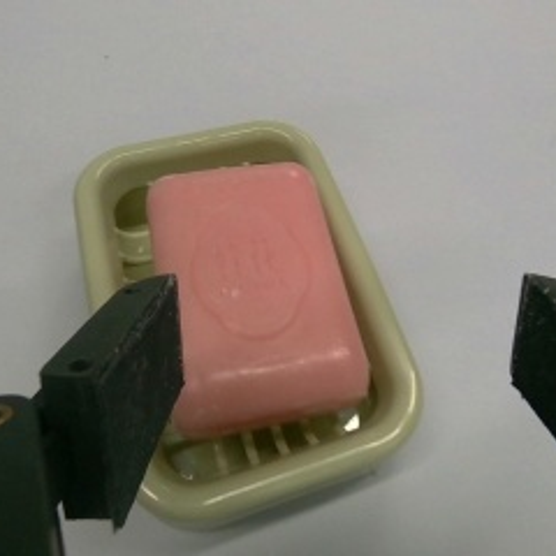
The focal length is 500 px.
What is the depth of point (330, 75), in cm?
24.1
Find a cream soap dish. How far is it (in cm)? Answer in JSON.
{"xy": [388, 432], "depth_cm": 13.4}
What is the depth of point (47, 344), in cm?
17.0
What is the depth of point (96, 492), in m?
0.069
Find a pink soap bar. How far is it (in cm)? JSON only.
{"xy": [260, 288], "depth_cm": 13.8}
